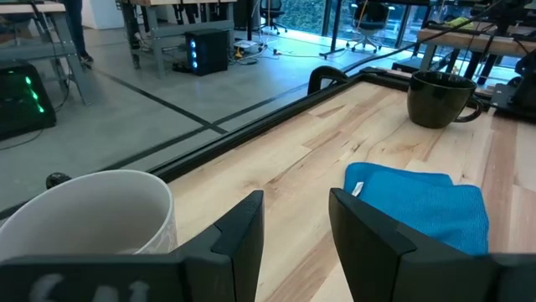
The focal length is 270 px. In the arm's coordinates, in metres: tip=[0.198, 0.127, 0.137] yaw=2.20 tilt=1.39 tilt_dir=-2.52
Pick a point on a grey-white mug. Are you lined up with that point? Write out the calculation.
Grey-white mug: at (84, 222)
Where the gripper would land if lowered straight down: below the image
Gap right in the image ≈ -0.158 m
Gap up in the image ≈ 0.074 m
Image right, in the arm's axes = (cos(yaw), sin(yaw)) = (cos(2.20), sin(2.20)) = (-0.589, 0.808)
Image up, in the arm's axes = (-sin(yaw), cos(yaw)) = (-0.808, -0.589)
Move = gap right · image right + gap up · image up = -0.158 · (-0.589, 0.808) + 0.074 · (-0.808, -0.589) = (0.033, -0.171) m
New position = tip + move = (0.198, 0.127) + (0.033, -0.171) = (0.231, -0.044) m
Length of the move = √(0.033² + (-0.171)²) = 0.174 m
Lined up (within 0.02 m)? 0.174 ≥ 0.02, so no
